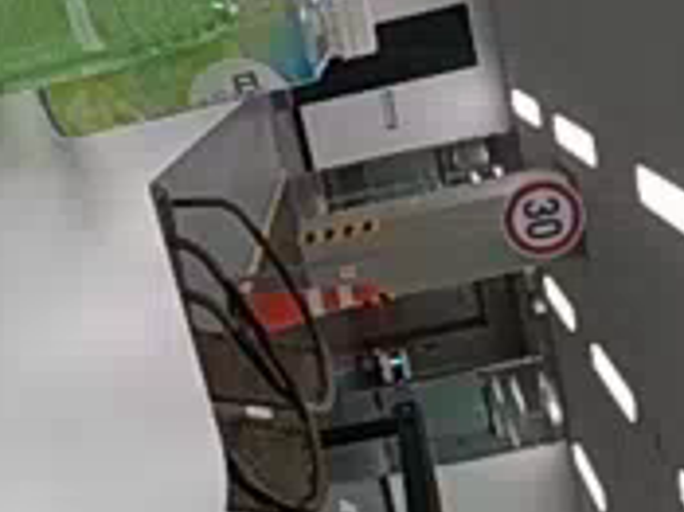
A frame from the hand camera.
### Estimate, in the real 3D scene, the distance from the point at column 470, row 29 to the point at column 494, row 87.
About 0.71 m.

### What's the distance to the point at column 494, row 87 from the camera position?
About 9.52 m.

### How far off is the point at column 549, row 84 from the point at column 607, row 123?
About 1.47 m.

### Can you see whether the point at column 662, row 193 or the point at column 470, row 29 is farther from the camera?
The point at column 470, row 29.

### What's the camera depth reading for the point at column 451, row 463?
About 10.58 m.

